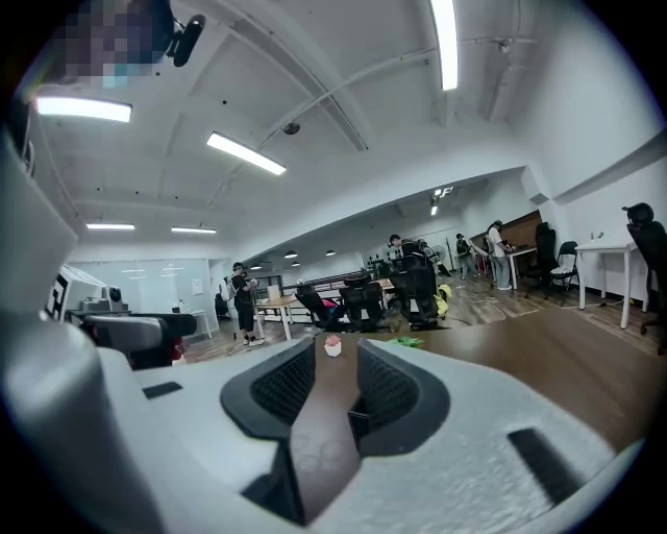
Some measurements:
I wonder if the point at (283, 337) is further away from the camera than the point at (430, 177). Format: JSON -> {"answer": true}
I wonder if the point at (433, 191) is further away from the camera than the point at (226, 236). Format: JSON -> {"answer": false}
I wonder if the point at (285, 214) is further away from the camera than the point at (232, 344). Format: JSON -> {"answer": true}
Report the depth value at the point at (265, 203). (Unit: m) Format: JSON -> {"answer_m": 4.39}
Next, the distance between the point at (226, 236) and the point at (232, 344). (Unit: m) Format: JSON -> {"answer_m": 4.03}
distance the point at (265, 203) and the point at (285, 214)
(Unit: m) Format: JSON -> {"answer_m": 1.00}
How far is the point at (433, 191) away from the point at (430, 177), in m? Format: JSON -> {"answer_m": 0.24}
